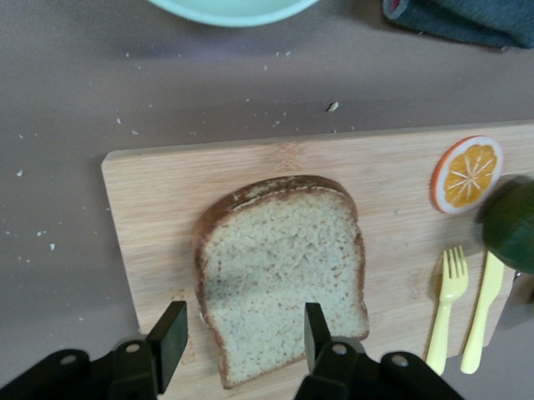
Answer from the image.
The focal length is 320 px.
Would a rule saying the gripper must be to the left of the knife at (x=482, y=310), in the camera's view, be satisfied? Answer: yes
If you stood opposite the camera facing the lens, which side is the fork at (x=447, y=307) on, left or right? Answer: left
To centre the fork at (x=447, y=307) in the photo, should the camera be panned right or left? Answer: right
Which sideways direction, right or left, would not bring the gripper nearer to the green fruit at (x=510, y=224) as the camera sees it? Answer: left
